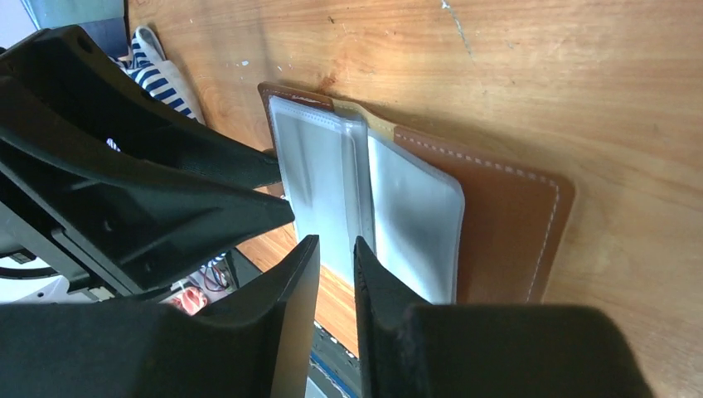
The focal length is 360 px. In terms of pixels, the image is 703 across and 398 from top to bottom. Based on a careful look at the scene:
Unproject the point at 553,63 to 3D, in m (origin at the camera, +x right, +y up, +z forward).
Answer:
(0.050, 0.033, 0.086)

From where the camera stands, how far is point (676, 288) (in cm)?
8.6

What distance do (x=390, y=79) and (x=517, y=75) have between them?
0.05 m

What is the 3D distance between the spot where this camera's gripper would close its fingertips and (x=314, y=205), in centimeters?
4.3

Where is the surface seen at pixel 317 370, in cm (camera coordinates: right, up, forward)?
(-3.0, -17.1, 35.0)

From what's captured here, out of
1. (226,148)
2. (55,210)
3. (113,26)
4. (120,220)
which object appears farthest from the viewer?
(113,26)

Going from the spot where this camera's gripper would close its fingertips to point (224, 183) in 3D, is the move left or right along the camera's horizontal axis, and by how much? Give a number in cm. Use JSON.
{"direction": "left", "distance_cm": 5.2}

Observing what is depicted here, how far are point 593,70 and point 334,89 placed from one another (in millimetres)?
98

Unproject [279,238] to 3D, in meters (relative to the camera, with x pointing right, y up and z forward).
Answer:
(-0.055, -0.034, 0.289)

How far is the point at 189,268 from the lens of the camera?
6.85 inches

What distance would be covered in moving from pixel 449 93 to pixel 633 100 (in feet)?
0.16

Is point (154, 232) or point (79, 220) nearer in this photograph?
point (79, 220)

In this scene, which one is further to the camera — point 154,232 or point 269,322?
point 154,232

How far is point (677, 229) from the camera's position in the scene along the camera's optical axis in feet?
0.27

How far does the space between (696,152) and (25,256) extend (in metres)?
0.25

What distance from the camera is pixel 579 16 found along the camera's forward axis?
0.08 meters

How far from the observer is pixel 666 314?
91 millimetres

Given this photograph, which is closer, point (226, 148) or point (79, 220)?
point (79, 220)

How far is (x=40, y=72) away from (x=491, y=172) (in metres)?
0.18

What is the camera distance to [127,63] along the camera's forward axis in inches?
15.05

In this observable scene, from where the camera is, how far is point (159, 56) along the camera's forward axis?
12.03 inches

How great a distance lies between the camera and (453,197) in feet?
0.38

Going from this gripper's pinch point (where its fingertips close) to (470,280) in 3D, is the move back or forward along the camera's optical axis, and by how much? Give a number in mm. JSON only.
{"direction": "back", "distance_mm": 18}

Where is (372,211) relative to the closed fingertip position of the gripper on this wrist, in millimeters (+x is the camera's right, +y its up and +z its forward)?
(16, 13, 6)

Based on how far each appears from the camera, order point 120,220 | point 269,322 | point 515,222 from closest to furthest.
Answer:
1. point 269,322
2. point 515,222
3. point 120,220

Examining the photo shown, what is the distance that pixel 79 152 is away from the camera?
12.8cm
